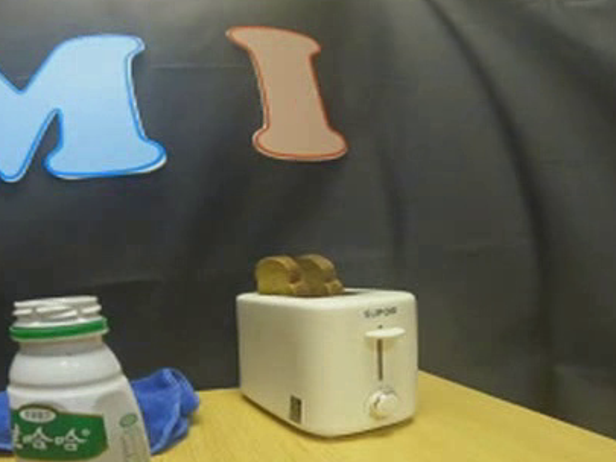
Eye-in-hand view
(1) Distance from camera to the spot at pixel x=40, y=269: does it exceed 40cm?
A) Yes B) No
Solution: A) Yes
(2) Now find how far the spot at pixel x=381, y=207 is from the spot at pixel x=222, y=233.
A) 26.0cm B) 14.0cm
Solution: A) 26.0cm
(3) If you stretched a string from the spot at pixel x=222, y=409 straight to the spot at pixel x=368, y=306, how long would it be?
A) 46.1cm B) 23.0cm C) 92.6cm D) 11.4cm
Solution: B) 23.0cm
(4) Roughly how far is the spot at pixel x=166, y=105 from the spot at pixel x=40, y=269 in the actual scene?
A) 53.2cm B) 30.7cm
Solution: B) 30.7cm
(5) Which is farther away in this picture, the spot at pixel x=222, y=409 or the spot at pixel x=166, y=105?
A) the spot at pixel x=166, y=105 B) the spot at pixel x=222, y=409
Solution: A) the spot at pixel x=166, y=105
